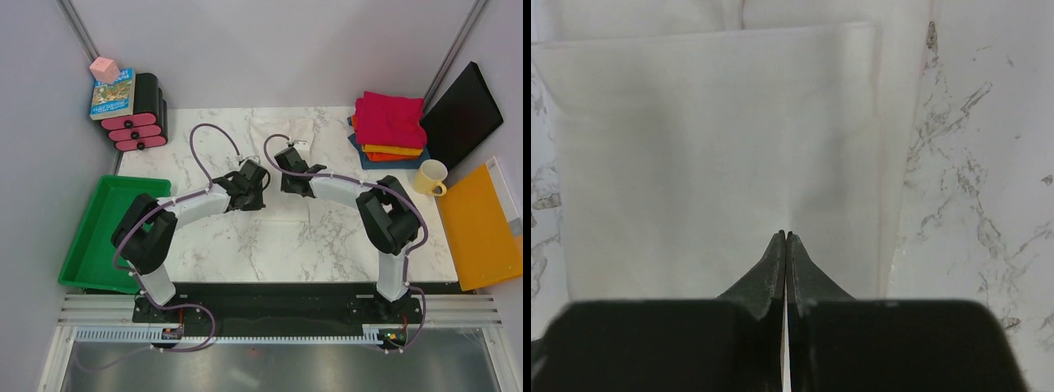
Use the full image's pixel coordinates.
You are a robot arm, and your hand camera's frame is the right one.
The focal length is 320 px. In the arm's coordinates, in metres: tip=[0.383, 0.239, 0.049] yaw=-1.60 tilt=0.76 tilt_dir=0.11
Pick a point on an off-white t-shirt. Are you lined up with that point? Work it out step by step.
Off-white t-shirt: at (720, 147)
Where the gripper would land if lowered vertically: (793, 229)
Offset right in the image ≈ -0.038 m
Offset up in the image ≈ 0.045 m
Image right, in the arm's axes = (cos(yaw), sin(yaw)) = (cos(-1.60), sin(-1.60)) = (-0.029, -1.000)
Image up, in the arm's axes = (-sin(yaw), cos(yaw)) = (1.000, -0.029)
Move = offset right * image right + offset up * image up = -0.038 * (-0.029, -1.000) + 0.045 * (1.000, -0.029) = (0.046, 0.037) m
Goal = tip + move = (0.383, 0.239) + (0.046, 0.037) = (0.429, 0.276) m
Distance to move = sqrt(0.046^2 + 0.037^2) = 0.059 m
Lined up (within 0.02 m)? 0.059 >= 0.02, so no
